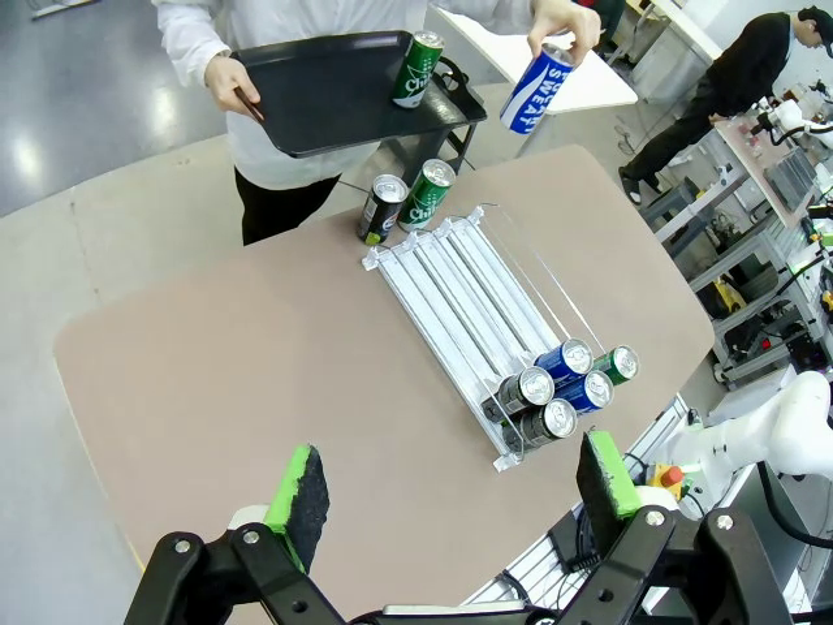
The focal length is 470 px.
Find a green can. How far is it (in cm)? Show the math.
Pixel: (435, 179)
Edges: (411, 189), (440, 204)
Size in pixels = √((440 − 411)² + (204 − 189)²) = 33 px
Actual size ≈ 5.0 cm
Depth = focal length × actual size / size in pixels = 470 × 5.0 / 33 = 71.2 cm
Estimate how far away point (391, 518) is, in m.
0.581
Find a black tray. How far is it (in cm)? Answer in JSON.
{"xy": [326, 87], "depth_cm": 67.0}
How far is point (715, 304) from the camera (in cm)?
238.2
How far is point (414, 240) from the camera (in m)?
0.754
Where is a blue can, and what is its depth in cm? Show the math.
Pixel: (568, 363)
Edges: (557, 347), (575, 379)
Size in pixels = √((575 − 557)² + (379 − 347)²) = 37 px
Actual size ≈ 5.0 cm
Depth = focal length × actual size / size in pixels = 470 × 5.0 / 37 = 63.5 cm
